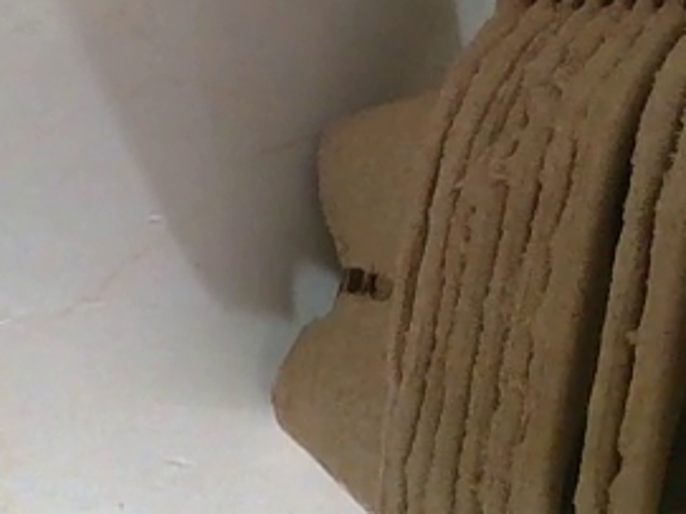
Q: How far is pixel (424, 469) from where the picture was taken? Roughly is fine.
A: About 6 in from the camera.
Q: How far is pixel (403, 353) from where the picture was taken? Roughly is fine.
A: About 6 in from the camera.
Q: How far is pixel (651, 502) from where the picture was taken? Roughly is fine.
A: About 5 in from the camera.
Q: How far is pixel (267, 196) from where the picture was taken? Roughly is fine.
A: About 7 in from the camera.
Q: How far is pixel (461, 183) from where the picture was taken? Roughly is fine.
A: About 5 in from the camera.
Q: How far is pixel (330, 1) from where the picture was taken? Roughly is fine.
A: About 7 in from the camera.
